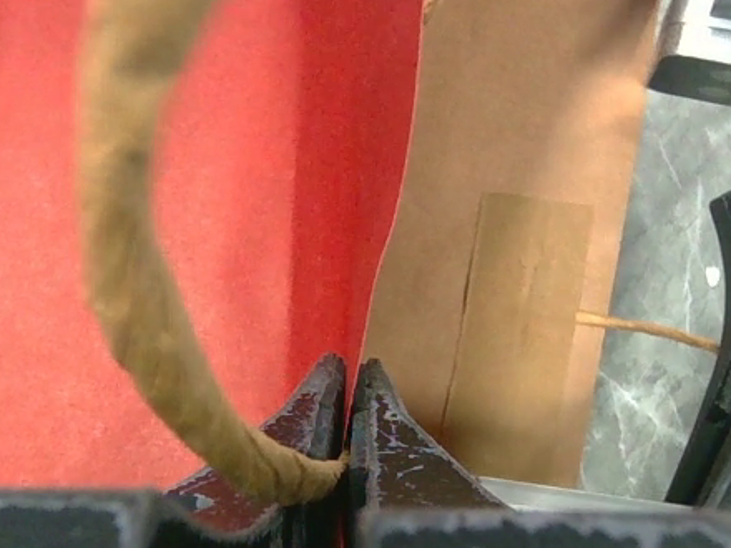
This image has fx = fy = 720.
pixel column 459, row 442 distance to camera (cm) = 26.3
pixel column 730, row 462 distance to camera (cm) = 17.8
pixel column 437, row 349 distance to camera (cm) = 26.7
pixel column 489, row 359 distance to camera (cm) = 26.3
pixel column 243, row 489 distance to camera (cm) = 7.5
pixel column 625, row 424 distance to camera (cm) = 35.1
